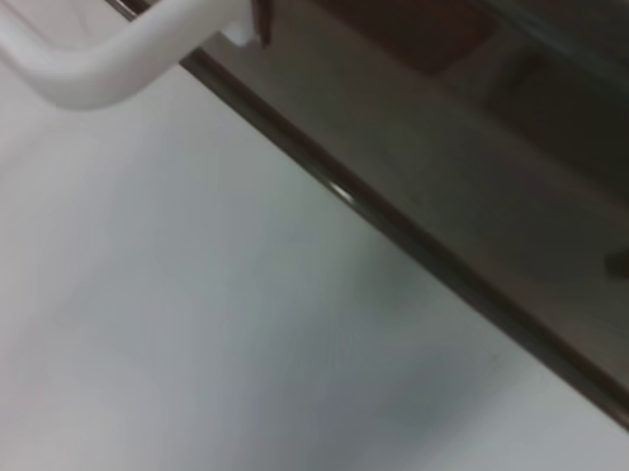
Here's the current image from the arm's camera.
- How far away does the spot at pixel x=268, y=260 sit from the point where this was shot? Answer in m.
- 0.348 metres
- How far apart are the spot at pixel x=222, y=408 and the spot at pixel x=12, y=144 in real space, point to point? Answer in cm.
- 15.4 centimetres
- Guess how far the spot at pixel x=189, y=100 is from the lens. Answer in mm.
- 362 millimetres
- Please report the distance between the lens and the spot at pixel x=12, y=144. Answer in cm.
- 35.7 centimetres
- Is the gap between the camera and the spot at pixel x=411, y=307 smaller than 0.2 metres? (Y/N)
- N
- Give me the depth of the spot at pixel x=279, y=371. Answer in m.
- 0.336 metres
